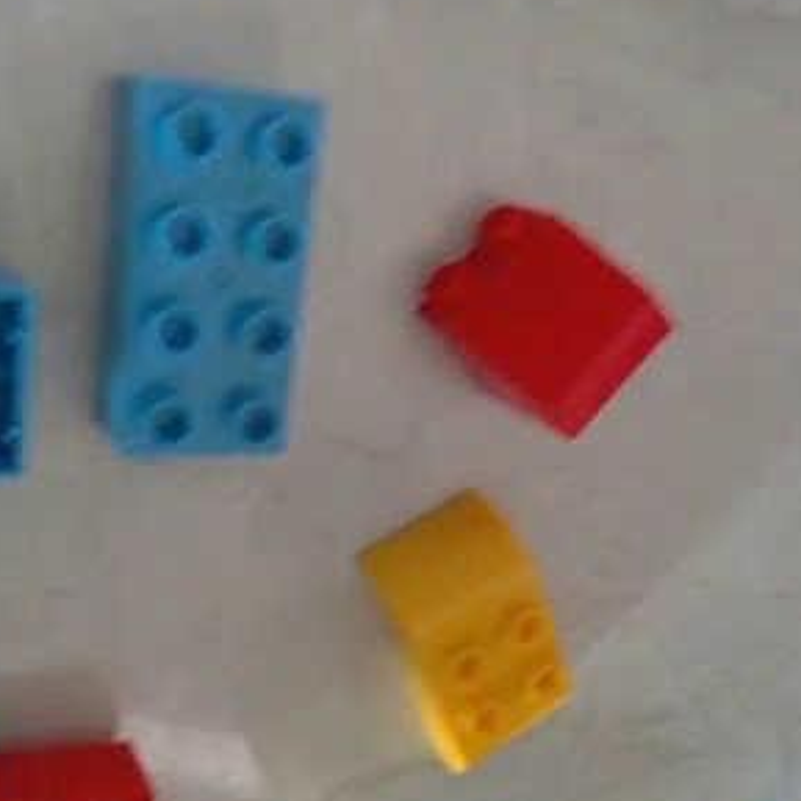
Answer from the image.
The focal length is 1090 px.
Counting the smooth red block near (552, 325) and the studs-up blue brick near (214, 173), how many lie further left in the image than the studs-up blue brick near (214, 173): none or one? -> none
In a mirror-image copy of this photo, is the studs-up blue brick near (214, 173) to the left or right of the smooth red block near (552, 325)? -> right
